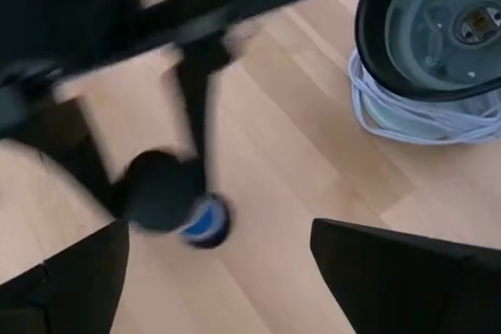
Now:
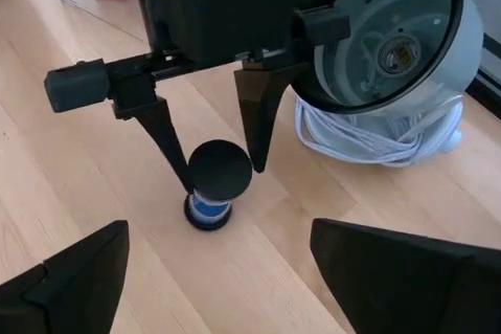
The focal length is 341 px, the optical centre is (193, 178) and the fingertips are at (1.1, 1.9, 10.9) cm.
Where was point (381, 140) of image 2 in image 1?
[461, 118]
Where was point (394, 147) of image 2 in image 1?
[478, 123]
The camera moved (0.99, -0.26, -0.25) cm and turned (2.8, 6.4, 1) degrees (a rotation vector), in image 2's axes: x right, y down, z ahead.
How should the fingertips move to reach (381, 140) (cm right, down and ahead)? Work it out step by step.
In image 1: (461, 118)
Lens distortion: small, but the shift is too small to rely on once the turn is undone
Estimated depth: about 31.0 cm
Right of the camera = (x - centre x) * depth / focal length = (381 - 193) * 31.0 / 341 = 17.1 cm
Down from the camera = (y - centre y) * depth / focal length = (140 - 178) * 31.0 / 341 = -3.5 cm
Offset = (right, down, depth) - fingertips = (17.1, -3.5, 31.0) - (1.1, 1.9, 10.9) = (16.0, -5.4, 20.1) cm
Is that point where the fingertips would close? no
